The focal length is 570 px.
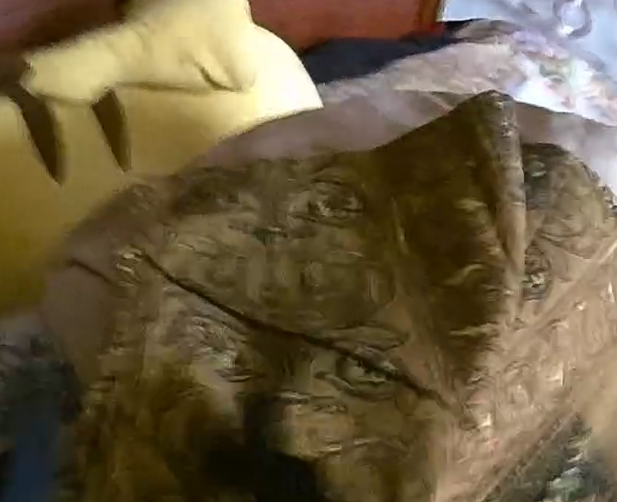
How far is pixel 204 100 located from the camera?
474mm

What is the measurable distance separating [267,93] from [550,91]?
76.8cm

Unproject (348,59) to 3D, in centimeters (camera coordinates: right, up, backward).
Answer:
(7.5, 30.3, -89.4)

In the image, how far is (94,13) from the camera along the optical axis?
0.636 metres

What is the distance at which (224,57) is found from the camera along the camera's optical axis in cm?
47.3

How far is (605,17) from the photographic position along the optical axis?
1611 millimetres

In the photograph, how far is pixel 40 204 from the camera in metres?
0.409

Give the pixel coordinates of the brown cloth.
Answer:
[379,340]

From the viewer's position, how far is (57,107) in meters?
0.427

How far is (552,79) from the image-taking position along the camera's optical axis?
1.084m

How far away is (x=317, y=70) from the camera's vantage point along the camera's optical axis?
83.4 cm

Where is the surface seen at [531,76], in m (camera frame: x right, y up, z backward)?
(0.463, 0.337, -1.058)
